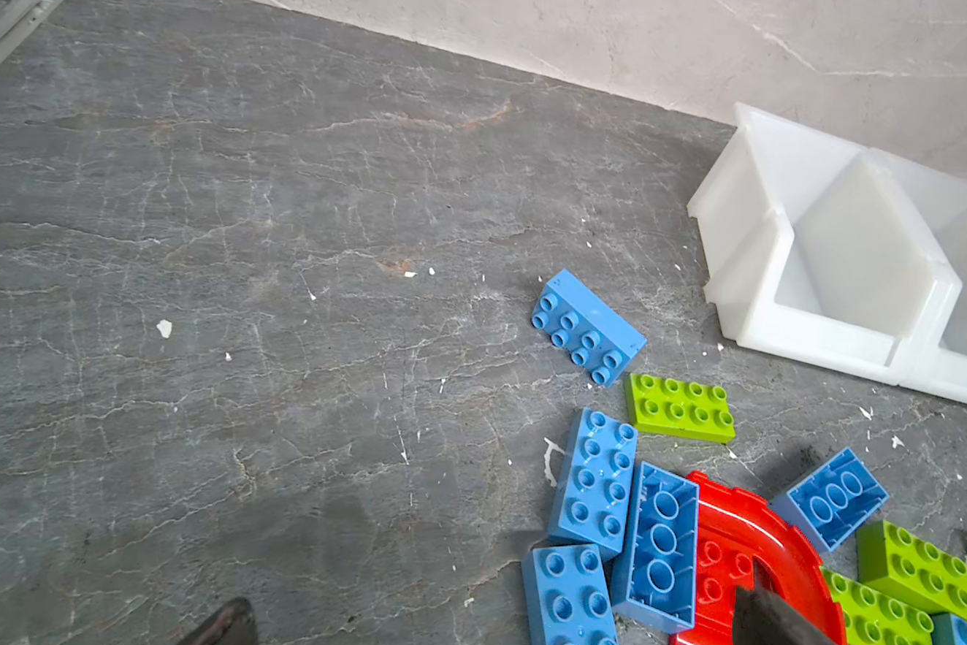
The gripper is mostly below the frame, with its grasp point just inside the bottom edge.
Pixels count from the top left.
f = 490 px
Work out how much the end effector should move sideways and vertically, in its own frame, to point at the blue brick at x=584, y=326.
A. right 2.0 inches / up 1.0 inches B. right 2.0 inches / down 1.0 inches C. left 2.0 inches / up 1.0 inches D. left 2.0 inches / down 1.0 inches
B.
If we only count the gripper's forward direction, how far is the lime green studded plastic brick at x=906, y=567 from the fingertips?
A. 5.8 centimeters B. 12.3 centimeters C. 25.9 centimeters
B.
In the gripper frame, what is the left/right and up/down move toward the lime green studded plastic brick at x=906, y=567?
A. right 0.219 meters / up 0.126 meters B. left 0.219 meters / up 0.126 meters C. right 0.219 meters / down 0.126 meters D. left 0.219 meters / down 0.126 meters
C.
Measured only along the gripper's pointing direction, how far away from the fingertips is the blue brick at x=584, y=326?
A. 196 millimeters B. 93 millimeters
A.
